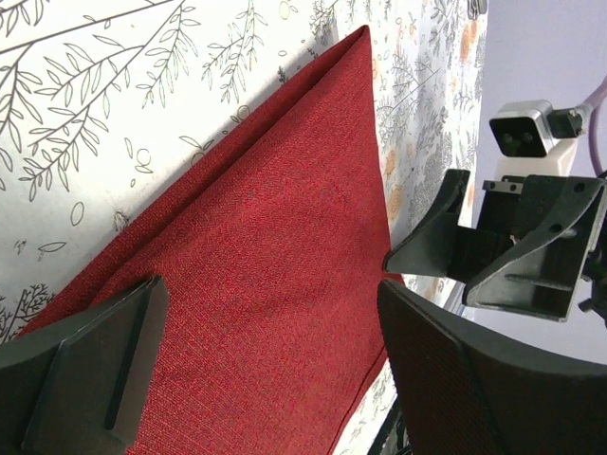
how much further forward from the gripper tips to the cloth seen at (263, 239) 42 millimeters ahead.
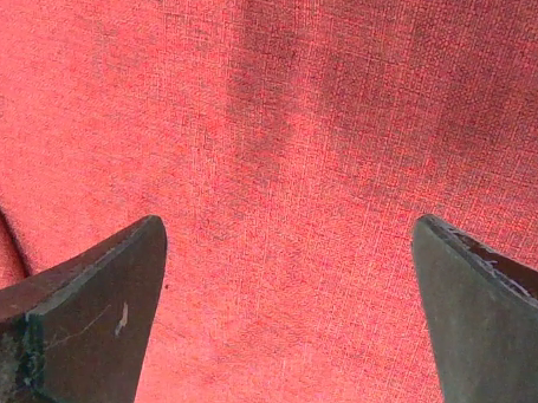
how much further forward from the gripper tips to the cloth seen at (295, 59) 53 millimeters ahead.
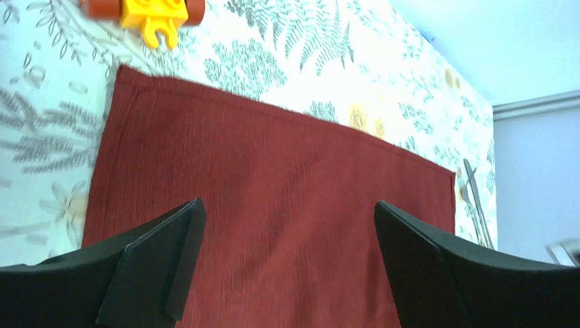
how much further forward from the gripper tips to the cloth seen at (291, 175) 68 millimeters ahead.
